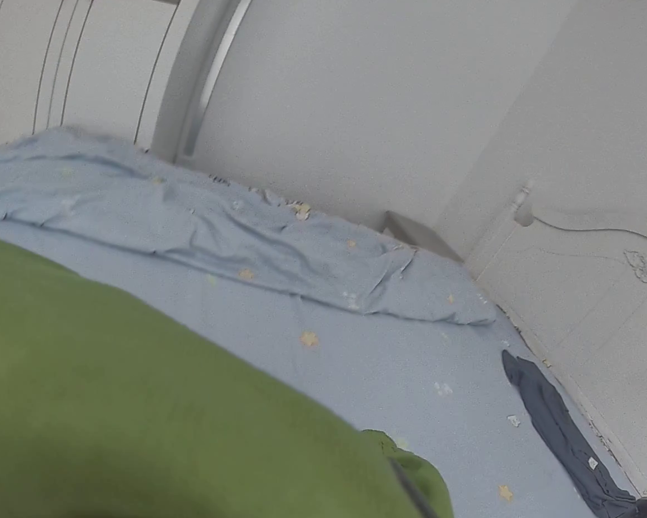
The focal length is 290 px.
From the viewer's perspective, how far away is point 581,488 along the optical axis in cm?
36.7

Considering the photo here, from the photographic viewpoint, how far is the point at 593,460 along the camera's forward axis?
1.518 feet

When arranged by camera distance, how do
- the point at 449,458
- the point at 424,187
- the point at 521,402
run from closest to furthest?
the point at 449,458 → the point at 521,402 → the point at 424,187

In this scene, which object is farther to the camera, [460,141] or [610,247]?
[460,141]

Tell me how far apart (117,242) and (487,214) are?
1664mm

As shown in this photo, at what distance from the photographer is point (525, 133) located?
1366 mm

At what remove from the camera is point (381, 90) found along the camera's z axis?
1.403 meters

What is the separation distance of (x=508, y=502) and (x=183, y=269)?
0.725 m

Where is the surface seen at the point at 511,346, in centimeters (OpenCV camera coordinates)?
(68.4, 30.4, 88.1)

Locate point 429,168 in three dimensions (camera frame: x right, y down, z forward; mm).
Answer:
(631, -573, 1682)

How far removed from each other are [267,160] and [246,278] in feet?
3.577

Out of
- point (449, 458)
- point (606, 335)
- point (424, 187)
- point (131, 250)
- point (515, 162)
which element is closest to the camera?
point (449, 458)

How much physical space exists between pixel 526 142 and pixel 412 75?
72.9 cm

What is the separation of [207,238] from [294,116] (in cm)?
107.6

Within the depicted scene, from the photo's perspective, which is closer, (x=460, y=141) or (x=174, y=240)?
(x=174, y=240)

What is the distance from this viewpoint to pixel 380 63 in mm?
1330

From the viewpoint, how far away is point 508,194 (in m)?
1.380

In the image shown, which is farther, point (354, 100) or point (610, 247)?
point (354, 100)

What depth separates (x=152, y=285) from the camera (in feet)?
1.481

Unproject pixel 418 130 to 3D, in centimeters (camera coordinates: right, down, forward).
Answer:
(52.1, -75.0, 154.8)

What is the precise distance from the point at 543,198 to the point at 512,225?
21.1 cm

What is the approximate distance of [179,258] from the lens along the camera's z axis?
1.719 ft

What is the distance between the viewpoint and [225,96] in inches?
50.61
